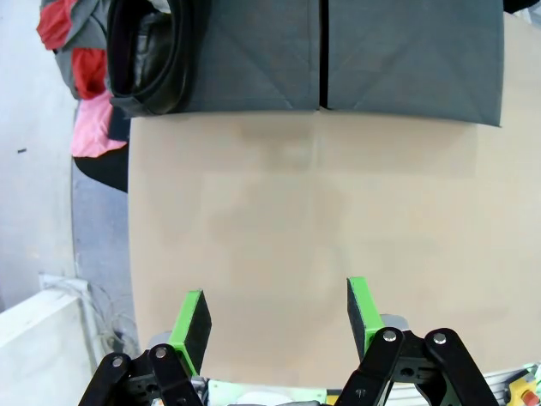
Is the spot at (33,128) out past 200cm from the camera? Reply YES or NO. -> NO.
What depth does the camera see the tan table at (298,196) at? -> ~38.0cm.
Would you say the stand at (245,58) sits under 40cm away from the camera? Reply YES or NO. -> YES.
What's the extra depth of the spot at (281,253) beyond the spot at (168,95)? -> ~13.5cm.
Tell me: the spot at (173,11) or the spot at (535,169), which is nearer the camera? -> The spot at (173,11).
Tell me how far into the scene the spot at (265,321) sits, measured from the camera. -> ~40.2cm.
